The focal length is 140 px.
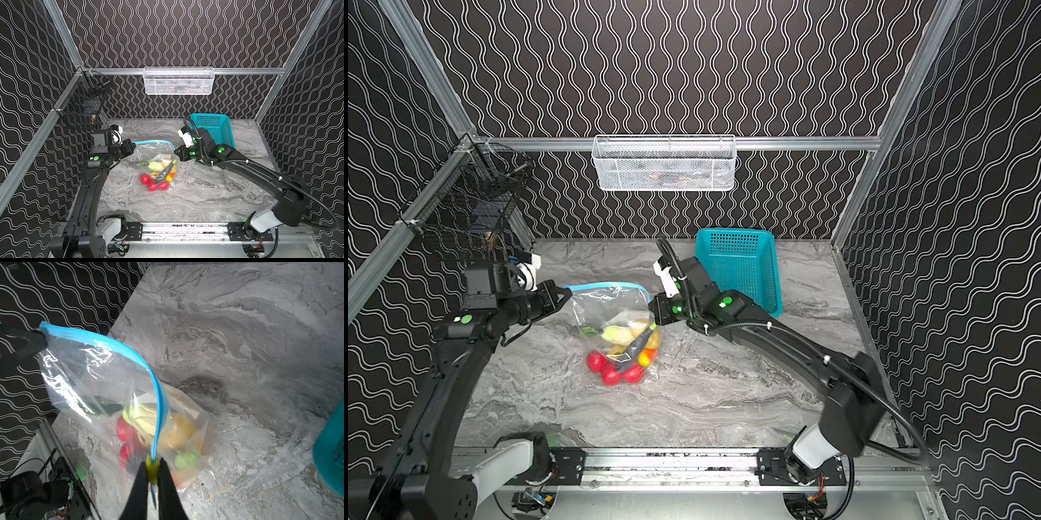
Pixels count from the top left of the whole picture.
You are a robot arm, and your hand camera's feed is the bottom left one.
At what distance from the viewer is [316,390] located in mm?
275

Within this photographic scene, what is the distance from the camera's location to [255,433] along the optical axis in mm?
283

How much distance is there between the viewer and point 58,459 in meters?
0.42

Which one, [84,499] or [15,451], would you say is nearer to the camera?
[84,499]

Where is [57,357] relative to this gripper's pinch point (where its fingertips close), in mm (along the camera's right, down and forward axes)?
(-124, -86, 61)

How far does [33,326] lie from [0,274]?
124 mm

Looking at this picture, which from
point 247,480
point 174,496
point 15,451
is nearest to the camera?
point 174,496

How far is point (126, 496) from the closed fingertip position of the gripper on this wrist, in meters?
0.31

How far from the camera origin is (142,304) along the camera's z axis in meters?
0.50

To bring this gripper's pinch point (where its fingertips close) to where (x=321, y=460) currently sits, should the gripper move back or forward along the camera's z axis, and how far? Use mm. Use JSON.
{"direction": "forward", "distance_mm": 74}

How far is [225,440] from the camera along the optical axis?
0.29 meters

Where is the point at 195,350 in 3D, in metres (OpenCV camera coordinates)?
(0.057, -0.097, 0.374)

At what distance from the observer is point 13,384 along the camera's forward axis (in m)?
0.40

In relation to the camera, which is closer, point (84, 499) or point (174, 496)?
point (174, 496)

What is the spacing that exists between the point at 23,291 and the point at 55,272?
0.10 meters

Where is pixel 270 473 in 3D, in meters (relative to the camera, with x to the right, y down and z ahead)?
(0.157, 0.125, 0.261)

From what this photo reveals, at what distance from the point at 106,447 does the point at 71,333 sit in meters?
0.33

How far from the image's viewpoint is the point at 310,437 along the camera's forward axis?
26.0cm

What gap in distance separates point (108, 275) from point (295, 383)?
2.133ft

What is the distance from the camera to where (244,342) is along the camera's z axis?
0.34 metres

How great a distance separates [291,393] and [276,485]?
145mm

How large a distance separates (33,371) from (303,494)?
2.357ft

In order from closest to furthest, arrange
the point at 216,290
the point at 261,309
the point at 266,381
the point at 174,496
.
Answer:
the point at 174,496
the point at 266,381
the point at 261,309
the point at 216,290

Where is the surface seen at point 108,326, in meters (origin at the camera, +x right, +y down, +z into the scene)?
(-0.278, -0.263, 0.589)

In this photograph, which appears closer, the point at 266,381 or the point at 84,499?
the point at 266,381

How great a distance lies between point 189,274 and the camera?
462mm

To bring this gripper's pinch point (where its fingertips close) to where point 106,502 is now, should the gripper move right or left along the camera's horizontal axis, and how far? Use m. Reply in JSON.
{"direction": "left", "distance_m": 0.146}
